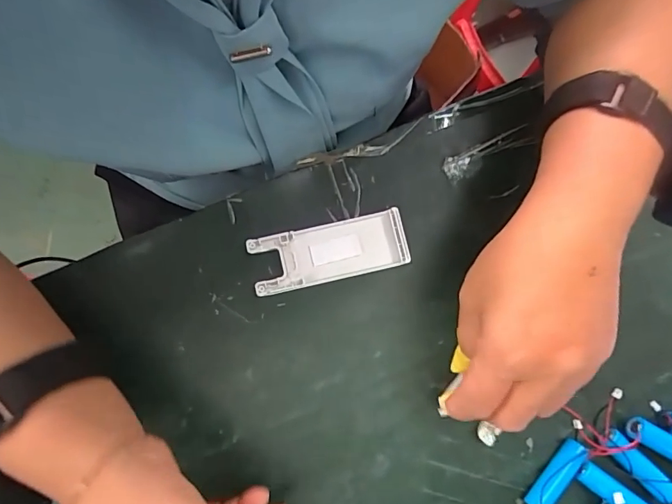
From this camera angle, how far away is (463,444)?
31.1 centimetres

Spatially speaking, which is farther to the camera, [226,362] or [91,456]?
[226,362]

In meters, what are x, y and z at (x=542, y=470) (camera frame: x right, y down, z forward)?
(0.134, 0.142, 0.305)

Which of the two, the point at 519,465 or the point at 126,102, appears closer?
the point at 126,102

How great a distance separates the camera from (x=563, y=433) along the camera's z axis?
308 mm

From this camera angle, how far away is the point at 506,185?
0.338 m

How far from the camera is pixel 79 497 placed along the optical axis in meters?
0.202

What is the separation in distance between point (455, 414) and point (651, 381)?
15.5cm

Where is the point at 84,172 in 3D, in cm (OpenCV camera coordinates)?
(-57.4, -18.2, 103.5)

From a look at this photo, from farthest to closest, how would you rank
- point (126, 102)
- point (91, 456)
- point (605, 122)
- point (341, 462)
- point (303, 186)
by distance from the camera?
point (303, 186), point (341, 462), point (126, 102), point (605, 122), point (91, 456)

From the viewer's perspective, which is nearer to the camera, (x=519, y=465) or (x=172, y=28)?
(x=172, y=28)

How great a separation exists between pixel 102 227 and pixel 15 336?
896mm

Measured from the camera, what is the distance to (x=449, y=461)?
0.307 metres

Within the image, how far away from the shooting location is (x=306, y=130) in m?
0.327

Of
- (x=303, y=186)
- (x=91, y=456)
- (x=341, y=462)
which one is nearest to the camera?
(x=91, y=456)

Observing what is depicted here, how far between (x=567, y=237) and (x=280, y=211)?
0.184 m

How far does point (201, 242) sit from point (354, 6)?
180 millimetres

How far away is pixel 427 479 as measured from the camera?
304 millimetres

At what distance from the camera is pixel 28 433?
8.09 inches

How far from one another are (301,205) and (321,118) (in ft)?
0.203

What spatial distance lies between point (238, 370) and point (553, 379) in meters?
0.191

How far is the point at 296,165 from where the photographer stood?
1.150 feet

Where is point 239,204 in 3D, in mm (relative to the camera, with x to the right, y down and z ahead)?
(-69, -34, 328)
